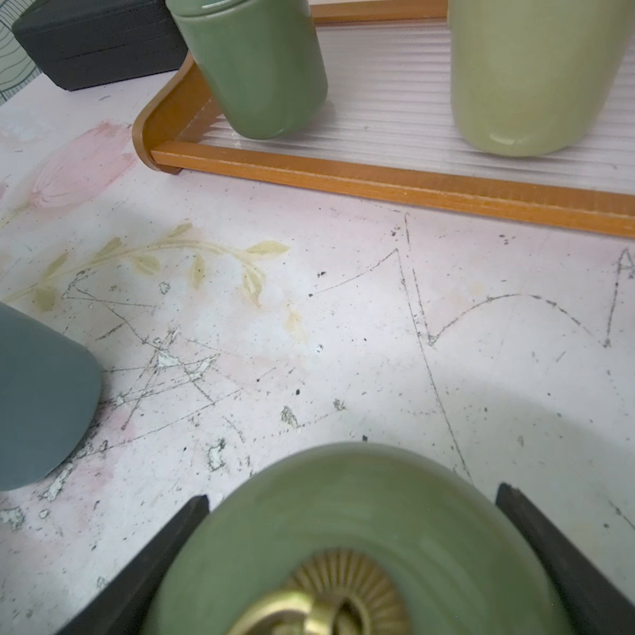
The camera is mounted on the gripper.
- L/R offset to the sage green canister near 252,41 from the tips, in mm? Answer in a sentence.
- Centering the tool tip on the sage green canister near 252,41 calls for a sideways translation of 54 millimetres to the left.
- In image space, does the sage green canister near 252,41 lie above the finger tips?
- Yes.
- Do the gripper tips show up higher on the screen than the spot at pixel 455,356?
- No.
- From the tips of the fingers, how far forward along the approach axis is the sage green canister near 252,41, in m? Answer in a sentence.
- The approach depth from the fingertips to the sage green canister near 252,41 is about 0.165 metres.
